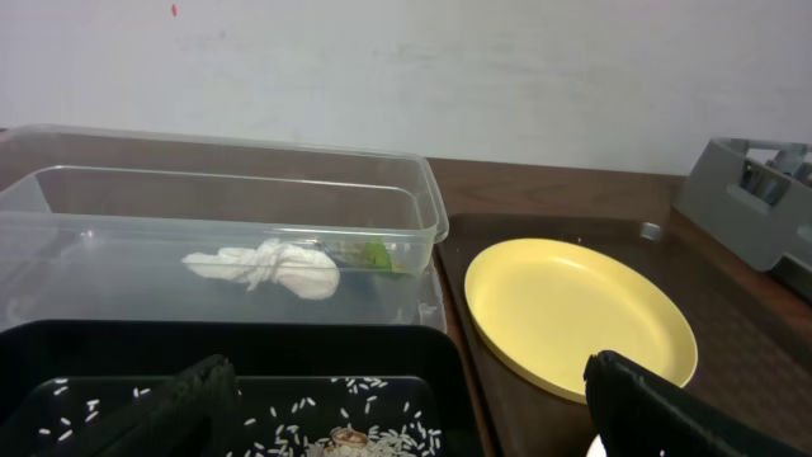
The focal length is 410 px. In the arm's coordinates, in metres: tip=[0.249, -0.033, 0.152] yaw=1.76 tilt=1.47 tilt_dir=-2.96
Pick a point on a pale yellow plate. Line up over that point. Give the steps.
Pale yellow plate: at (562, 304)
Going straight down, the gripper lands: below the image
Gap right in the image ≈ 0.160 m
Gap up in the image ≈ 0.214 m
Image right, in the arm's axes = (cos(yaw), sin(yaw)) = (cos(1.76), sin(1.76)) = (-0.188, 0.982)
Image up, in the arm's axes = (-sin(yaw), cos(yaw)) = (-0.982, -0.188)
Move = gap right × image right + gap up × image up = 0.160 × (-0.188, 0.982) + 0.214 × (-0.982, -0.188) = (-0.240, 0.117) m
Goal = tip + move = (0.249, -0.033) + (-0.240, 0.117) = (0.009, 0.084) m
Length of the move = √((-0.240)² + 0.117²) = 0.267 m
Lined up before moving (within 0.02 m)? 0.267 ≥ 0.02, so no
